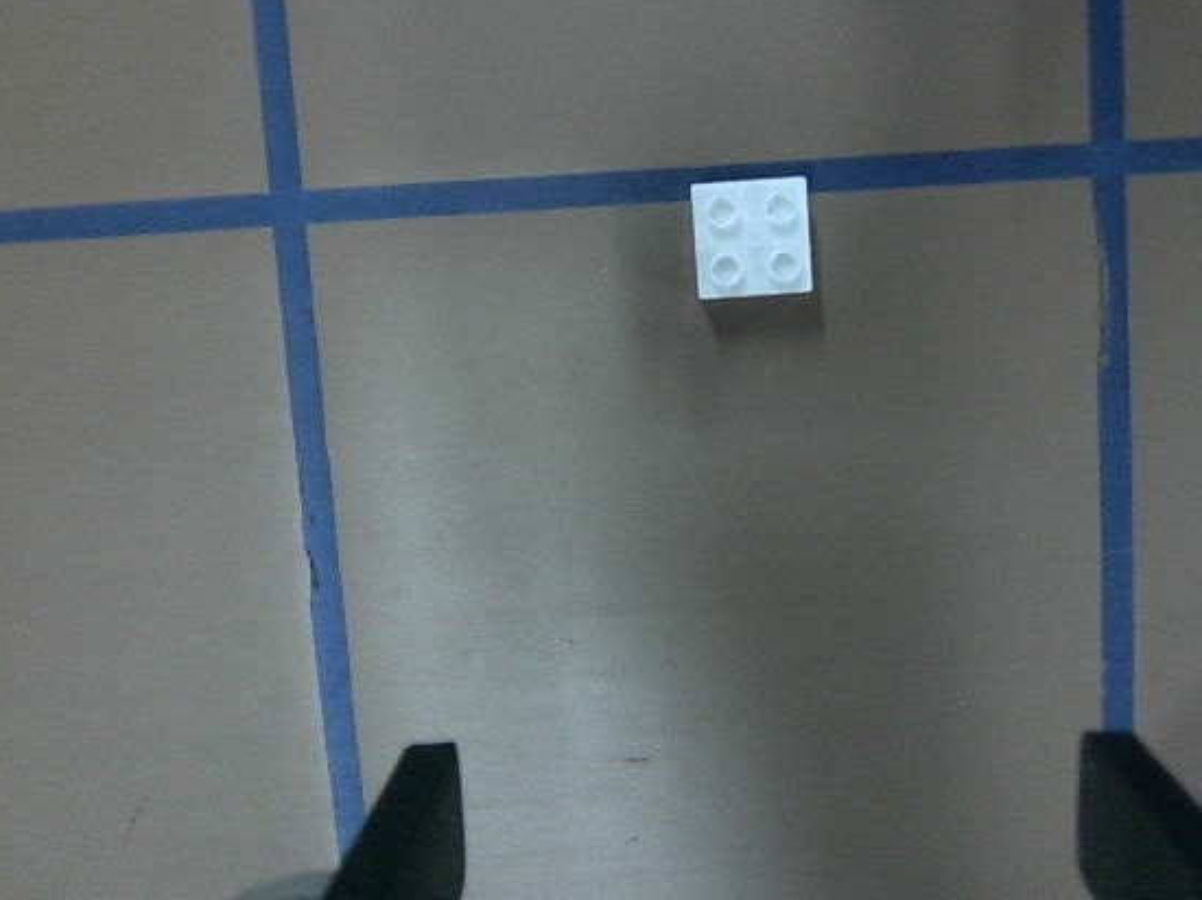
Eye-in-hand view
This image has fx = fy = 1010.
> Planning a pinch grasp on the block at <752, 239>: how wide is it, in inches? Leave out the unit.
1.2
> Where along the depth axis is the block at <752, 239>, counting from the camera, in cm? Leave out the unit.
27.8
